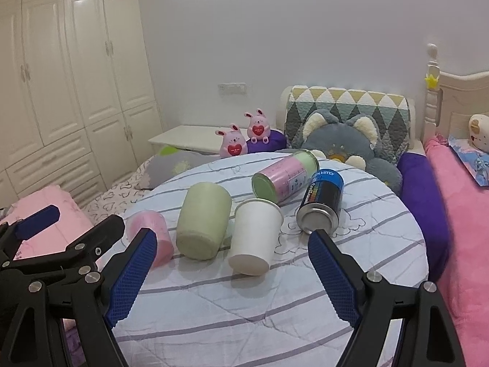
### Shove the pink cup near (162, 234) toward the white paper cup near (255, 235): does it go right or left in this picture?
Right.

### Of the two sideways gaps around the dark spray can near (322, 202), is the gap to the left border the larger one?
Yes.

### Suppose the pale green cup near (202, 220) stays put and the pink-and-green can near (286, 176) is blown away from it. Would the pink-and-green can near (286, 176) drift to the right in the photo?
Yes.

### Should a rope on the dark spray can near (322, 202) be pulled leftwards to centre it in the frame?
Yes.

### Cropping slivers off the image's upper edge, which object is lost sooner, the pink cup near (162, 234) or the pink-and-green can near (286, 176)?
The pink-and-green can.

